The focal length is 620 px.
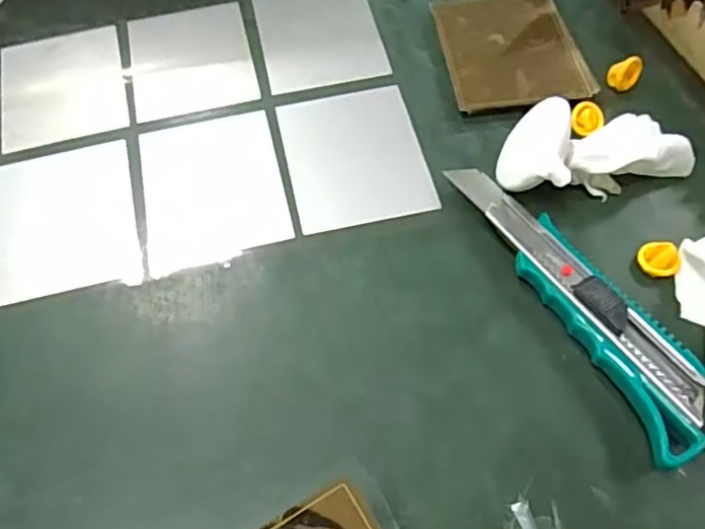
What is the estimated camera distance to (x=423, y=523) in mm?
261

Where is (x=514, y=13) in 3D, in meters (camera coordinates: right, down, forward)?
(0.106, -0.165, 0.417)

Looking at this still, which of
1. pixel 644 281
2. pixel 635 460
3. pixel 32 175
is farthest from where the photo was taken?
pixel 32 175

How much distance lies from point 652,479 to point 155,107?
0.346 metres

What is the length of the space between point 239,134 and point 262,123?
0.65 inches

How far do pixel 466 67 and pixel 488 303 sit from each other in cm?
16.2

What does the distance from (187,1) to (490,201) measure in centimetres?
27.3

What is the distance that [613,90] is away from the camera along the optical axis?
1.282 ft

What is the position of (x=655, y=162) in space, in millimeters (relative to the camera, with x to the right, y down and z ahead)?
(161, -54, 335)

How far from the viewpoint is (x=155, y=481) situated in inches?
10.81

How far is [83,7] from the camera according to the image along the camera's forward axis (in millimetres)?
442

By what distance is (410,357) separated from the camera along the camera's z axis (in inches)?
11.98

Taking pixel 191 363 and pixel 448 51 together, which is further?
pixel 448 51

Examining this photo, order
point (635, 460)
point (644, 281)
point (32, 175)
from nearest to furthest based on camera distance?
point (635, 460) → point (644, 281) → point (32, 175)

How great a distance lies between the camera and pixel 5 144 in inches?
14.94

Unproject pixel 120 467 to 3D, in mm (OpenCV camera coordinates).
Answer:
(-107, 94, 277)

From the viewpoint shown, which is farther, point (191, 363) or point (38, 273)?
point (38, 273)

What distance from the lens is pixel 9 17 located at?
1.456 feet

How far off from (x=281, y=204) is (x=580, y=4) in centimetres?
25.6

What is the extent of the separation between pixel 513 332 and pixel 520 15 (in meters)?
0.225

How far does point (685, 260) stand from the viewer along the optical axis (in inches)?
12.75

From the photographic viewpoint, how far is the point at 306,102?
393 mm
